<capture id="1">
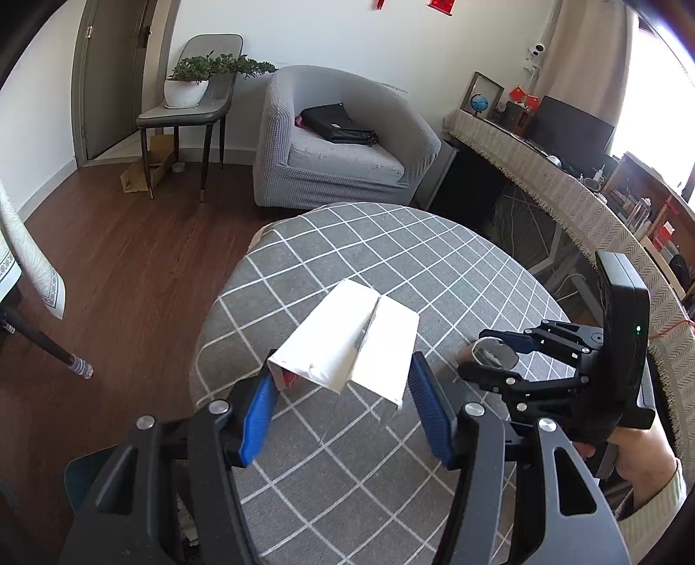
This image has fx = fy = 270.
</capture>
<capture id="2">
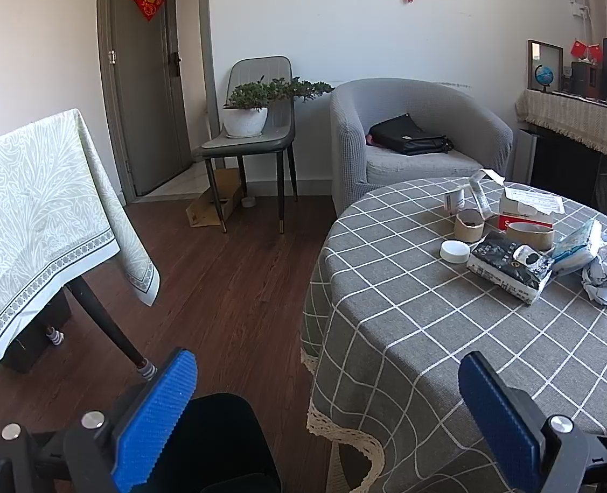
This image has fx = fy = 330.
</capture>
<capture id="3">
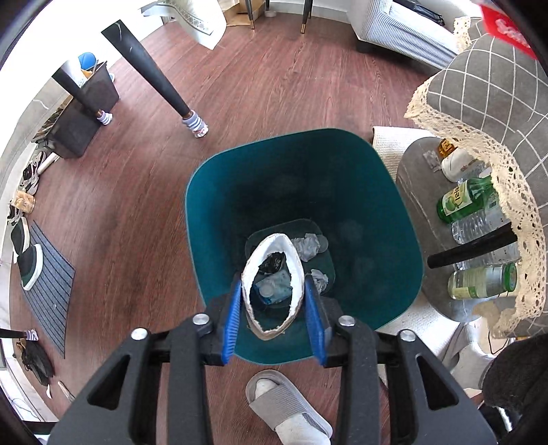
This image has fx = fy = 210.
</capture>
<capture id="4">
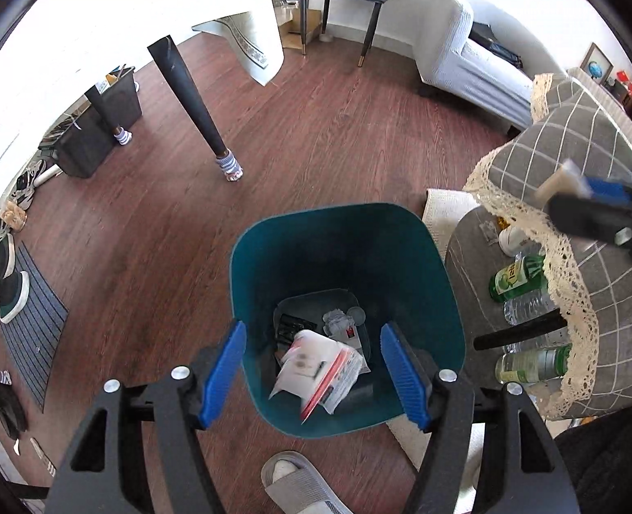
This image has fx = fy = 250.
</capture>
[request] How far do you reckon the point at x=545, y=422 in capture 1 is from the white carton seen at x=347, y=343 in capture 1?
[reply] The distance is about 86 millimeters.
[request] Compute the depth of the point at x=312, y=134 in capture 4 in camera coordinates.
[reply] 713 millimeters, roughly.
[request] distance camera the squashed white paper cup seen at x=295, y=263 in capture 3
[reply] It's roughly 121 millimeters from the lens.
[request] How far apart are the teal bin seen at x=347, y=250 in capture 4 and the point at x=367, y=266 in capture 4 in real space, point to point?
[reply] Around 65 millimeters, point to point.
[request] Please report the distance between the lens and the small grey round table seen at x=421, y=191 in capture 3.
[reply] 367 millimeters, roughly.
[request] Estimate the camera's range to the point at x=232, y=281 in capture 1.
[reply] 202 millimeters from the camera.
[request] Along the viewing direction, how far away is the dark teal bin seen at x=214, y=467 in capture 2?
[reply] 533 millimeters from the camera.
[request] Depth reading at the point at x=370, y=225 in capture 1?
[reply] The camera is 311 millimeters from the point at x=370, y=225 in capture 1.
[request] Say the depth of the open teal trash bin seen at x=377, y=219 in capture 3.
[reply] Roughly 254 millimeters.
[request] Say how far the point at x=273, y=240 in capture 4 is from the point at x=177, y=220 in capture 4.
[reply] Best guess: 407 millimeters.
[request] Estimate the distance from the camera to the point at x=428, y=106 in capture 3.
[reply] About 186 millimeters from the camera.
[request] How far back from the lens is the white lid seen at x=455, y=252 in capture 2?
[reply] I'd say 305 millimeters.
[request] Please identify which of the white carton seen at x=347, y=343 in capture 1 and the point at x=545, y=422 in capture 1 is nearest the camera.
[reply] The point at x=545, y=422 in capture 1, by the look of it.
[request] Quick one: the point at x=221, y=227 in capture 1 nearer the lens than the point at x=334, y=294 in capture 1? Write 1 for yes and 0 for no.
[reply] 0
